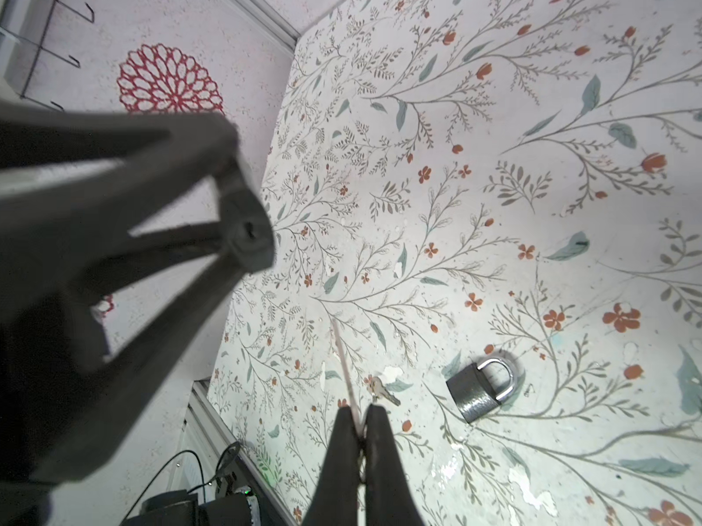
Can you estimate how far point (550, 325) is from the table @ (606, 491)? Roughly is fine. About 4in
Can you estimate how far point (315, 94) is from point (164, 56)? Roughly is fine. About 11in
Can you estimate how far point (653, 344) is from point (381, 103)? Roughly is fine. About 14in
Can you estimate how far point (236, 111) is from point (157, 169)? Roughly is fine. About 26in
